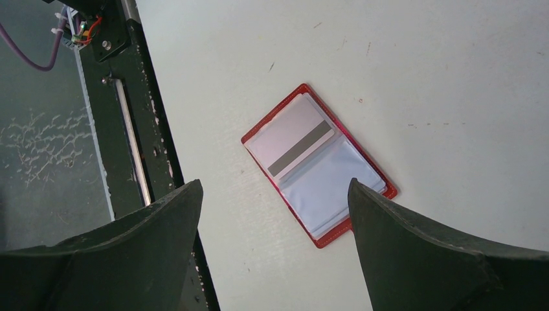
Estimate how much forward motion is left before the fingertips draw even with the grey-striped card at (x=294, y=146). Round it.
I'd say 12 cm.

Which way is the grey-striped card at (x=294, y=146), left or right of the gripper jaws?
right

